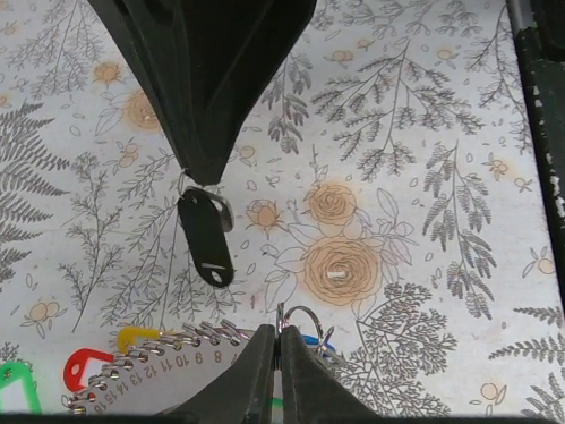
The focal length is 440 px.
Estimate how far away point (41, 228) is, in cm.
25.9
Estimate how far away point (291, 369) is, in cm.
10.2
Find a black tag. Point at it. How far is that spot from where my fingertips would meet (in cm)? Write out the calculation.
Where the fingertips would meet: at (275, 333), depth ≈ 14.9 cm
Black tag: at (199, 215), depth ≈ 18.6 cm
Ahead = object depth − fingertip depth = 18.6 − 14.9 = 3.7 cm
Right of the fingertips ≈ -3.3 cm
Down from the fingertips ≈ -4.5 cm
Total distance = √(ahead² + right² + down²) = √(3.7² + (-3.3)² + (-4.5)²) = 6.7 cm
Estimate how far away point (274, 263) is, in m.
0.235
